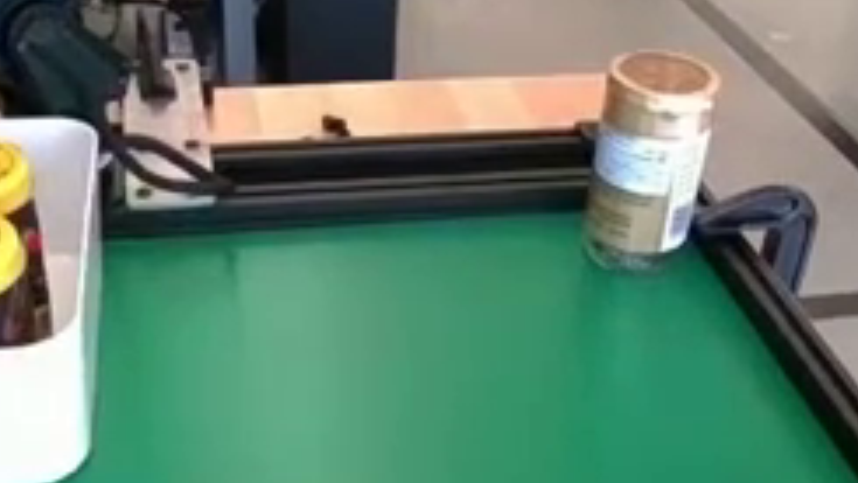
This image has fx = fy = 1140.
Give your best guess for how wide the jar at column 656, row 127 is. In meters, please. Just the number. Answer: 0.058
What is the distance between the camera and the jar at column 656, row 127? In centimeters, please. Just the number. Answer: 60.3
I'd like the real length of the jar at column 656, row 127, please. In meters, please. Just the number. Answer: 0.120
